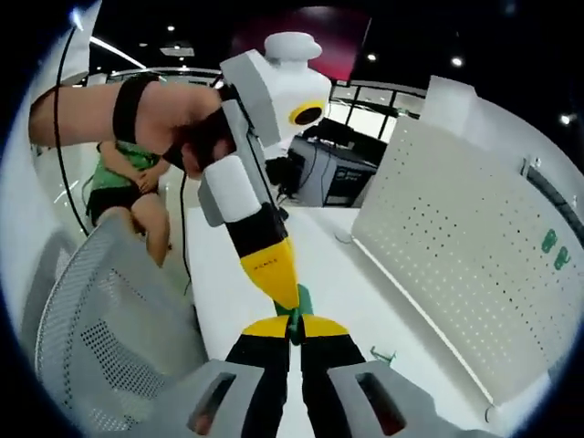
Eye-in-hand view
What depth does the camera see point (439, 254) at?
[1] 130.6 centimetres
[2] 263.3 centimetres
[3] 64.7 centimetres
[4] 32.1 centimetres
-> [4]
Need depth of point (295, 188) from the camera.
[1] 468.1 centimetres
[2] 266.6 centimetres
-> [2]
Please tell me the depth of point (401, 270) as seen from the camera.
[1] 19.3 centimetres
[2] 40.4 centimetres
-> [2]
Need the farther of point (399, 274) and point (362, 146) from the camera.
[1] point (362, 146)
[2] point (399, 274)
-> [1]
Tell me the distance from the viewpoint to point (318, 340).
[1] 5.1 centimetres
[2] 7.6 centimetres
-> [2]
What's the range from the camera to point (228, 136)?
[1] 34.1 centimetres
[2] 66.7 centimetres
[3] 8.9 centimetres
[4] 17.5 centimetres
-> [3]
